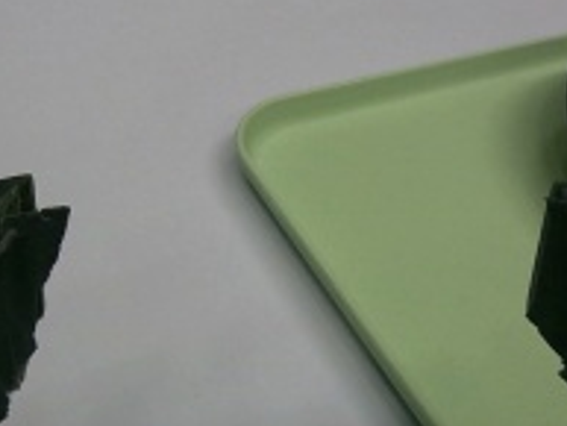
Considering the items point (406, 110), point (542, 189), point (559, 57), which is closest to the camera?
point (542, 189)

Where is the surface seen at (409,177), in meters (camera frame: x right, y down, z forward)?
(0.051, -0.015, 0.265)

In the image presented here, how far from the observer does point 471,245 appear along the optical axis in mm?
241

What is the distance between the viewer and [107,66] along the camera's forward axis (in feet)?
1.032

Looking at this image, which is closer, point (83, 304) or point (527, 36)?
point (83, 304)

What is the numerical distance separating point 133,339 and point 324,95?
0.471 ft

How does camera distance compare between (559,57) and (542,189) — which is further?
(559,57)

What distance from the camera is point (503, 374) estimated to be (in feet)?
0.663

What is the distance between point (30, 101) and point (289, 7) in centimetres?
16.4

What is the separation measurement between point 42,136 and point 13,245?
20.4 cm

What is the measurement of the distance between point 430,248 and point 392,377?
0.062m

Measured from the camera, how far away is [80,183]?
0.819ft

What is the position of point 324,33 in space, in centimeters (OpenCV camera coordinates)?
(2.2, -9.9, 35.3)

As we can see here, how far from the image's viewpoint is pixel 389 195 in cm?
25.6

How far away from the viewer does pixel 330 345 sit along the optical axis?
0.673ft

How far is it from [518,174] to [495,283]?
6.4 centimetres

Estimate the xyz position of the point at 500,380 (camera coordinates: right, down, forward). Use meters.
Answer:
(0.065, 0.051, 0.200)

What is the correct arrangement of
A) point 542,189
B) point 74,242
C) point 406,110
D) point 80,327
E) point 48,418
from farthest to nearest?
1. point 406,110
2. point 542,189
3. point 74,242
4. point 80,327
5. point 48,418

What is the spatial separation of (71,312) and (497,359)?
13.6 cm

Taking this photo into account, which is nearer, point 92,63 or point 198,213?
point 198,213

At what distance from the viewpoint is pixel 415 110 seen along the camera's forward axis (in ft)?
0.982

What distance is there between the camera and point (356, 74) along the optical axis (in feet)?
1.065

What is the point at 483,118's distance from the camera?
0.299 meters
